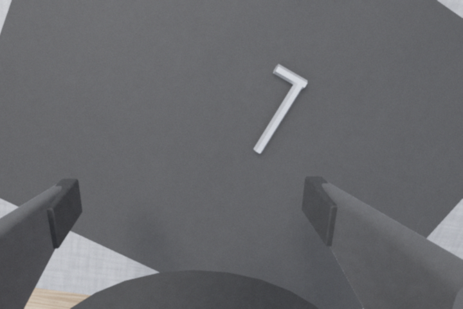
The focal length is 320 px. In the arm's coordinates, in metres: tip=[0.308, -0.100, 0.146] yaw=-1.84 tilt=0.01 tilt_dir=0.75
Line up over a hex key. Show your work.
Hex key: at (283, 107)
Going straight down, the gripper lands at: (192, 148)
Offset right in the image ≈ 0.058 m
Offset up in the image ≈ 0.028 m
Image right, in the arm's axes = (cos(yaw), sin(yaw)) = (cos(-1.84), sin(-1.84)) = (-0.266, -0.964)
Image up, in the arm's axes = (-sin(yaw), cos(yaw)) = (0.964, -0.266)
Move = offset right × image right + offset up × image up = 0.058 × (-0.266, -0.964) + 0.028 × (0.964, -0.266) = (0.012, -0.063) m
Goal = tip + move = (0.308, -0.100) + (0.012, -0.063) = (0.320, -0.163) m
Distance to move = √(0.012² + (-0.063)²) = 0.064 m
Lined up already (within 0.02 m)? 0.064 ≥ 0.02, so no
